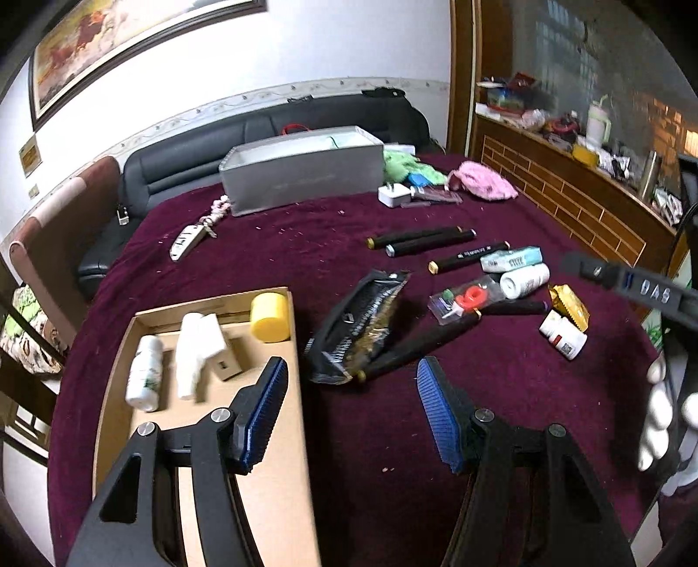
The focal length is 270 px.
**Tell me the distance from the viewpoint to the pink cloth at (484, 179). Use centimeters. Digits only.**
45.5

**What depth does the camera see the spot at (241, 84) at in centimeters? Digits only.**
108.8

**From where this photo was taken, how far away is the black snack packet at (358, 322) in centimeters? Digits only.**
23.3

